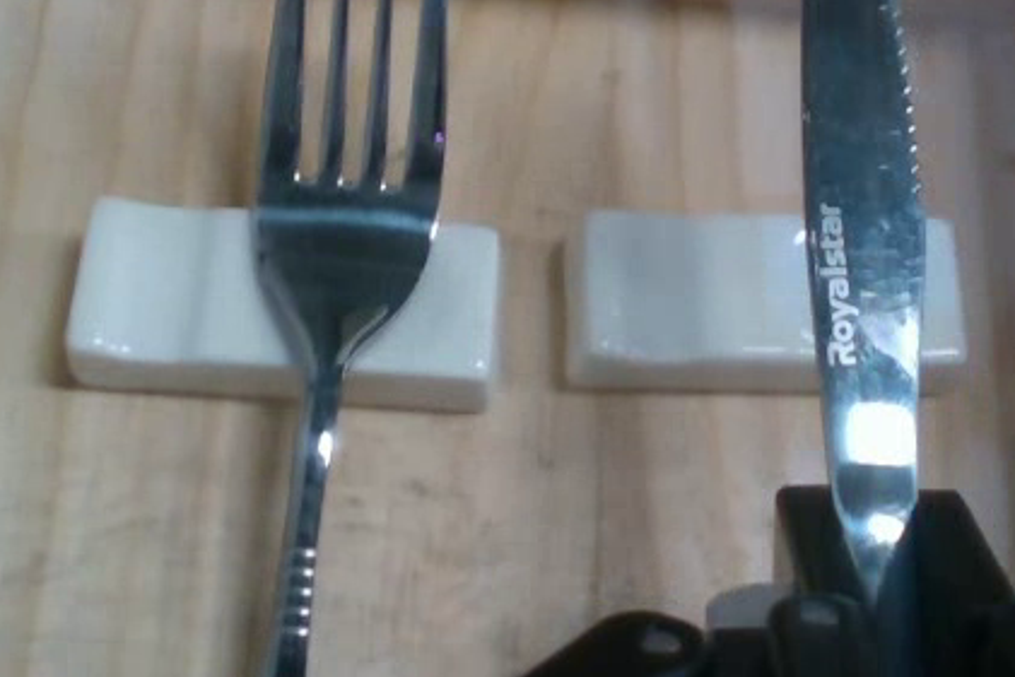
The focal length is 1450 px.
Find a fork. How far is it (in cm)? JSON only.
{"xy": [333, 311], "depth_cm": 25.2}
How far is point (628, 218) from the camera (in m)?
0.27
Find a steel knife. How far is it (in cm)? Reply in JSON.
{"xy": [854, 239], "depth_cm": 18.3}
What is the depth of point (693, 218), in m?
0.28
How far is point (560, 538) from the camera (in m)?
0.26
